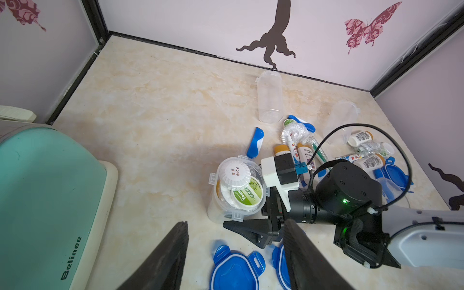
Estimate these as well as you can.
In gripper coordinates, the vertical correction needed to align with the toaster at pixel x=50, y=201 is 4.7 centimetres down.
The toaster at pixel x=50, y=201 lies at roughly 17.4 centimetres from the camera.
